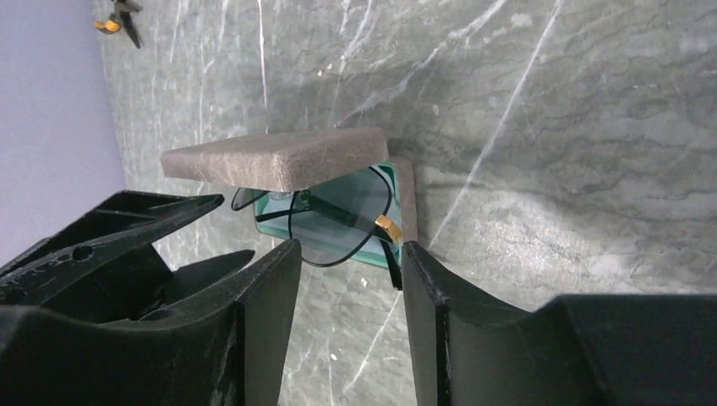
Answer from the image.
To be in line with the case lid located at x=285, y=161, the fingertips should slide 3cm to the left.
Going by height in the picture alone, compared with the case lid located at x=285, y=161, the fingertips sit lower.
